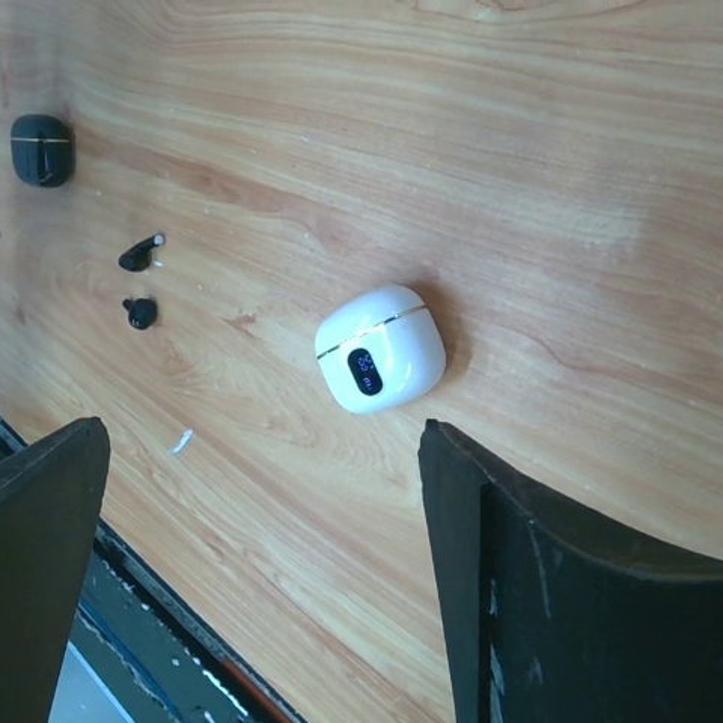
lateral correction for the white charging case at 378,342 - right 0.042 metres
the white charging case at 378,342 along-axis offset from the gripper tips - 0.077 metres
